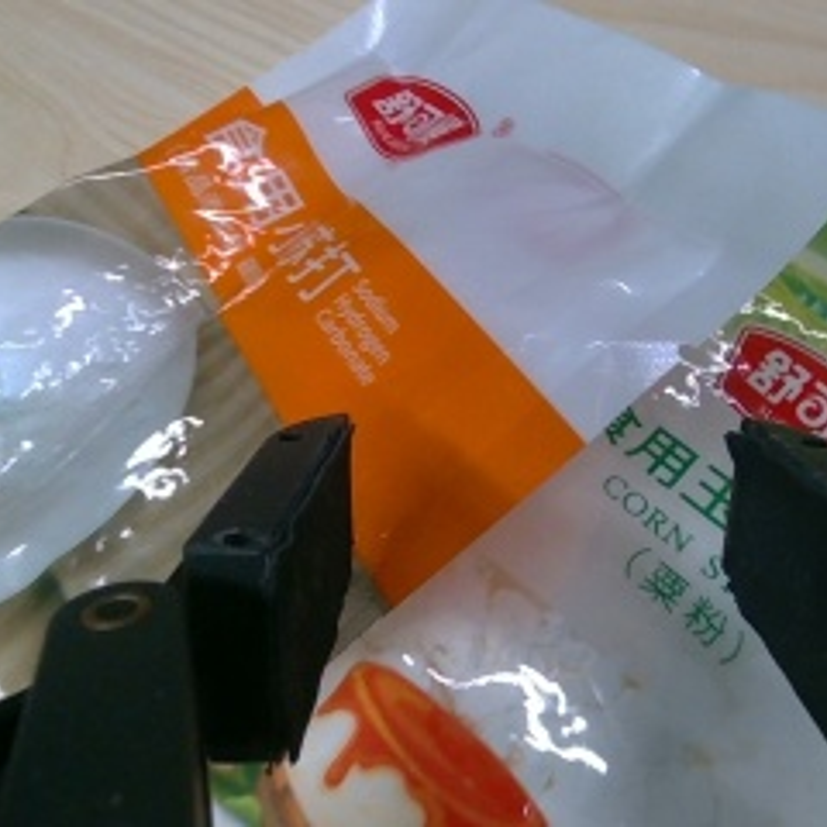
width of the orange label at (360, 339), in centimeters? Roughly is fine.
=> roughly 4 centimeters
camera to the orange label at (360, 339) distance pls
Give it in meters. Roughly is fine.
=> roughly 0.13 meters
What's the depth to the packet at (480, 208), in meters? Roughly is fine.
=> roughly 0.14 meters
